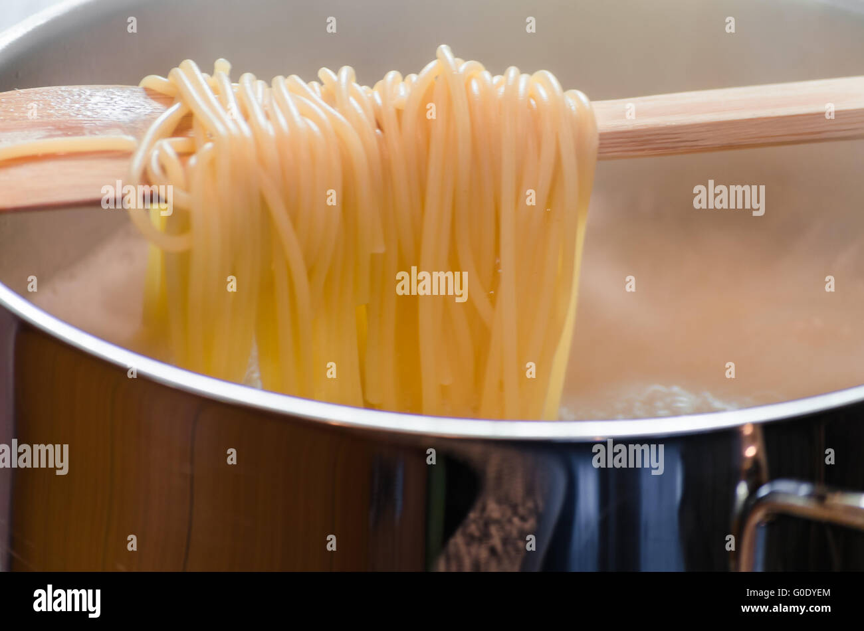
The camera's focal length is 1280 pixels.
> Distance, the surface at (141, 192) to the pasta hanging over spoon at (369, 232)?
Approximately 5.4 cm.
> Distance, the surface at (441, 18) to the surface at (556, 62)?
Approximately 3.8 cm.
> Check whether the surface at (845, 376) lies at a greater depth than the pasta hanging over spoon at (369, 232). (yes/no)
Yes.
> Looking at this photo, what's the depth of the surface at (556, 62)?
Approximately 39.5 cm.
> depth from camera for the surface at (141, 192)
Approximately 28.8 cm.
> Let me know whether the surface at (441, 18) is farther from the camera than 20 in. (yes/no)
No.
